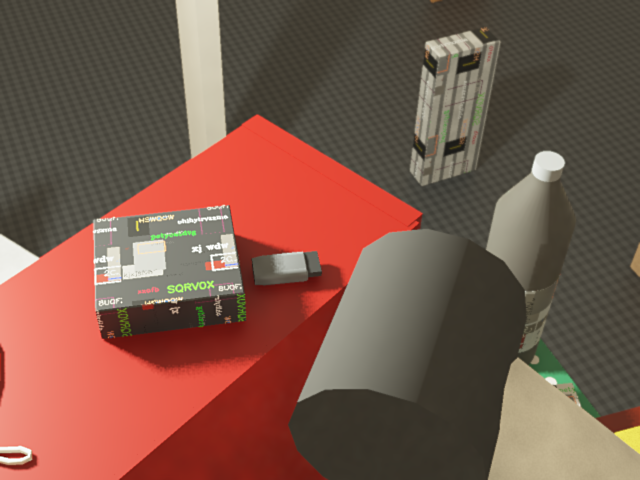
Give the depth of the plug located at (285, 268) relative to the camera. 0.59 metres
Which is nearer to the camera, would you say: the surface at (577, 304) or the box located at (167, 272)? The box located at (167, 272)
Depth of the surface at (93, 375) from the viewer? 0.55 metres
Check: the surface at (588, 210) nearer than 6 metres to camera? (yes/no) Yes
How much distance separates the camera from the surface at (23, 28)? 3.29 metres
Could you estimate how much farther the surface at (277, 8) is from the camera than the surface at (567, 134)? 0.46 metres
